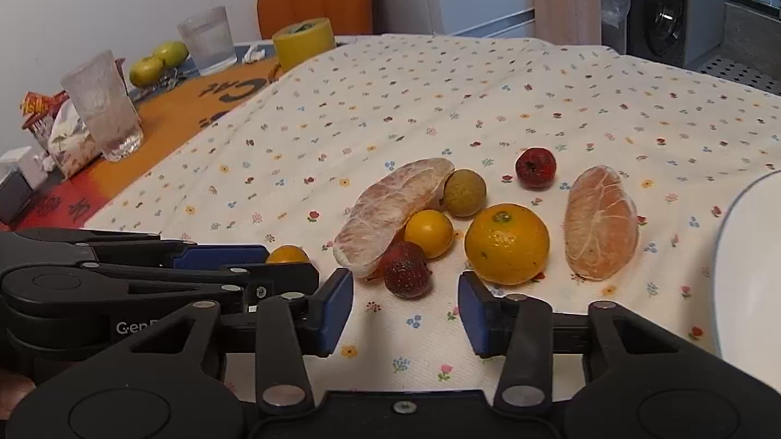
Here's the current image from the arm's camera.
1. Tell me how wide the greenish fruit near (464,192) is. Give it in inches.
1.0
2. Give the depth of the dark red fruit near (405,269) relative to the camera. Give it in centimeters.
18.3
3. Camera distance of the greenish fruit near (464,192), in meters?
0.220
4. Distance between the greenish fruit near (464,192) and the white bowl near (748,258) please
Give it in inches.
6.1
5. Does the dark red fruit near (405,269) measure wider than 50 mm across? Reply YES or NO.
NO
